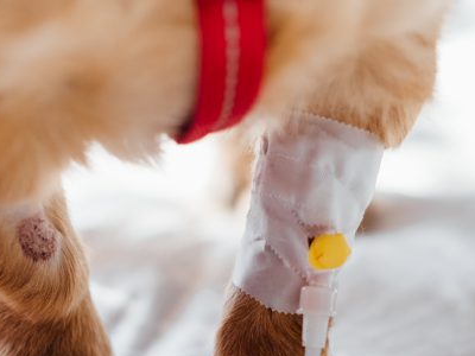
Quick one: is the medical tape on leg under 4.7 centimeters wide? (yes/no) yes
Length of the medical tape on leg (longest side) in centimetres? 4.8
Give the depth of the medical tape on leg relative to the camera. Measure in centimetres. 44.4
